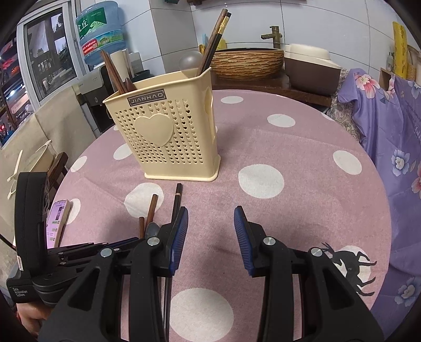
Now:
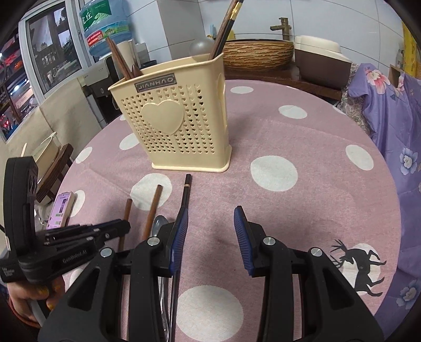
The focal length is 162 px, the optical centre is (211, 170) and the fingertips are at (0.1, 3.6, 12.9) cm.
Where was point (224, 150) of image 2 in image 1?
[212, 160]
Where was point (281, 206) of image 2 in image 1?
[267, 212]
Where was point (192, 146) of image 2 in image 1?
[182, 156]
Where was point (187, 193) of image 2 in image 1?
[177, 201]
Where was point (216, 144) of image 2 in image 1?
[205, 155]
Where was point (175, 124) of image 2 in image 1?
[165, 137]
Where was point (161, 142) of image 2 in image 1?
[153, 153]
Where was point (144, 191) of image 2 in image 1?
[137, 200]
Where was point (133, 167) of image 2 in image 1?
[126, 177]
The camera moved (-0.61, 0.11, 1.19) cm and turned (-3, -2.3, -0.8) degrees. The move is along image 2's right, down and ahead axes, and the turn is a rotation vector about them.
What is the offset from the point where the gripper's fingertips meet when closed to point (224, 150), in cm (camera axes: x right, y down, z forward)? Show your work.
In image 1: (212, 160)
Lens distortion: small
With the camera's turn undone = (212, 160) rotated by (3, 2.3, 0.8) degrees = (219, 151)
Disparity in x = 219 - 224 = -5 px, too small to triangulate
Depth by eye: about 22.0 cm
Right of the camera = (x - centre x) * depth / focal length = (224 - 211) * 22.0 / 162 = 1.8 cm
Down from the camera = (y - centre y) * depth / focal length = (150 - 170) * 22.0 / 162 = -2.7 cm
Offset = (right, down, depth) - fingertips = (1.8, -2.7, 22.0) - (0.1, 3.6, 12.9) = (1.7, -6.3, 9.1) cm
Is that point where the fingertips would close? no
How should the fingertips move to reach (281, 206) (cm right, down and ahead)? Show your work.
In image 1: (267, 212)
Lens distortion: small
With the camera's turn undone = (267, 212) rotated by (3, 2.3, 0.8) degrees = (273, 204)
Disparity in x = 273 - 281 = -8 px, too small to triangulate
Depth by eye: about 18.4 cm
Right of the camera: about 8.7 cm
Down from the camera: about 4.5 cm
Offset = (right, down, depth) - fingertips = (8.7, 4.5, 18.4) - (0.1, 3.6, 12.9) = (8.6, 0.9, 5.5) cm
Is that point where the fingertips would close? no
